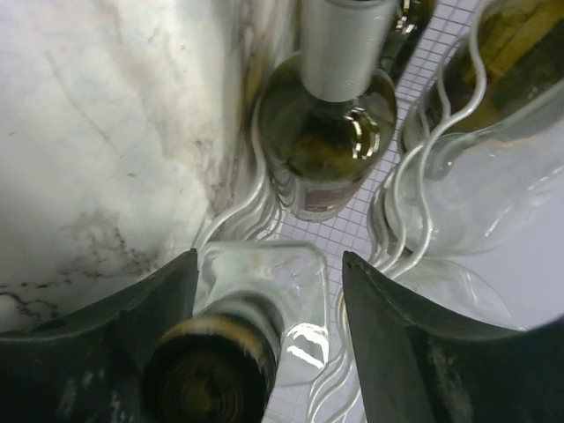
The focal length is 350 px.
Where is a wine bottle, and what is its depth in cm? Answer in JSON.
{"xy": [323, 125], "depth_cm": 15.8}
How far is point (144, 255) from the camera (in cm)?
13.7
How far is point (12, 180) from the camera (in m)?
0.07
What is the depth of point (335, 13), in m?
0.09
